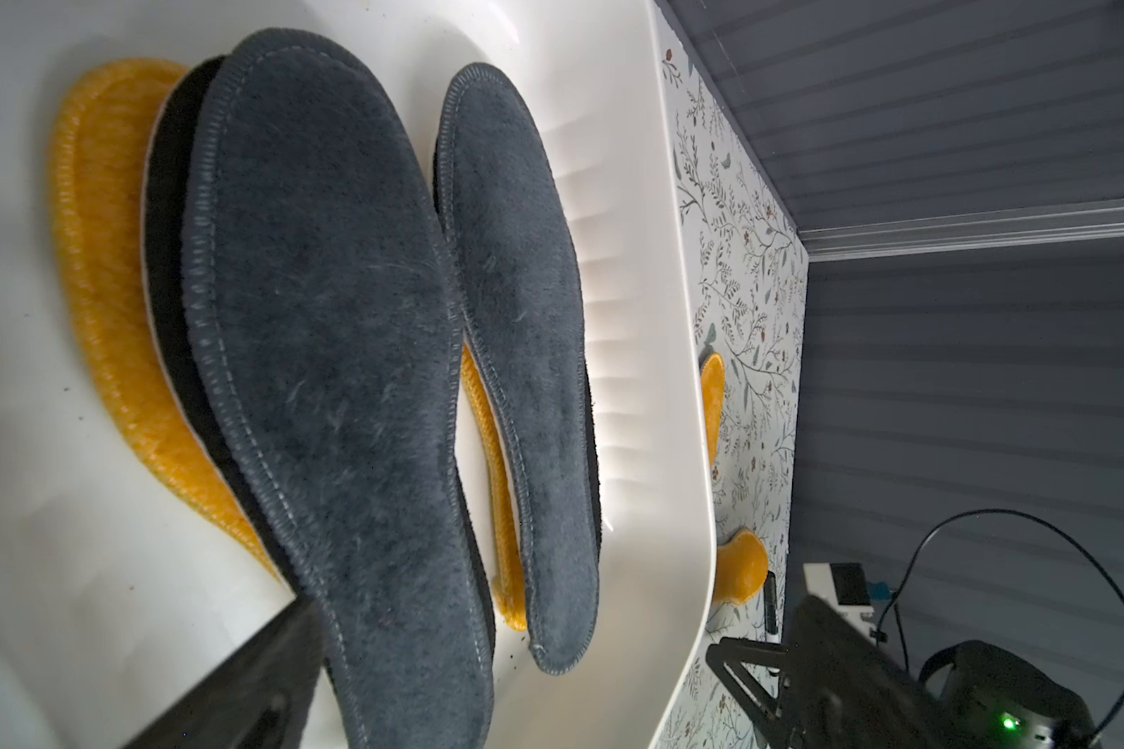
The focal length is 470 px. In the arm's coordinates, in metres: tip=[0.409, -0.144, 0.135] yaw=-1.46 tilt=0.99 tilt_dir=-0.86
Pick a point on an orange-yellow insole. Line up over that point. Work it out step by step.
Orange-yellow insole: pixel (110, 110)
Going straight down, the gripper lands at: (349, 534)
Offset right in the image ≈ -0.052 m
Offset up in the image ≈ 0.108 m
Image right, in the arm's axes = (cos(yaw), sin(yaw)) = (cos(-1.46), sin(-1.46)) = (0.111, -0.994)
Image up, in the arm's axes = (-sin(yaw), cos(yaw)) = (0.994, 0.111)
Move = offset right * image right + offset up * image up = -0.052 * (0.111, -0.994) + 0.108 * (0.994, 0.111) = (0.102, 0.064) m
Goal = tip + move = (0.409, -0.144) + (0.102, 0.064) = (0.511, -0.080) m
Length of the move = sqrt(0.102^2 + 0.064^2) = 0.120 m
Lined up before moving (within 0.02 m)? 0.120 >= 0.02, so no
